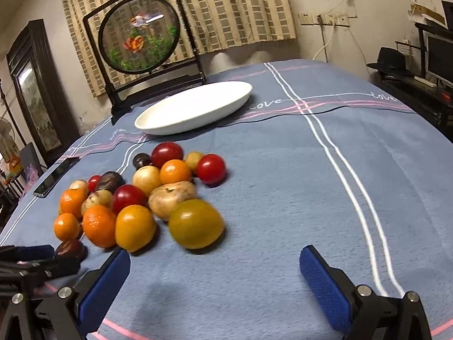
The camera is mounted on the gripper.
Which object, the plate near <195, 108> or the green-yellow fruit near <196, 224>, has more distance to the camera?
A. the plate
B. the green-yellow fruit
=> A. the plate
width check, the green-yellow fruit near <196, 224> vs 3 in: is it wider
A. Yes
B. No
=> B. No
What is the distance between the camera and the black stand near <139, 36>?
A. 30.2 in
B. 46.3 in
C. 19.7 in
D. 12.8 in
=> C. 19.7 in
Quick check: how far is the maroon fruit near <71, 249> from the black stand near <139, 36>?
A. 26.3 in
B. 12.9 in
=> A. 26.3 in
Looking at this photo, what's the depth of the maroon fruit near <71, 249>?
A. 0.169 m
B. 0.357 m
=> A. 0.169 m
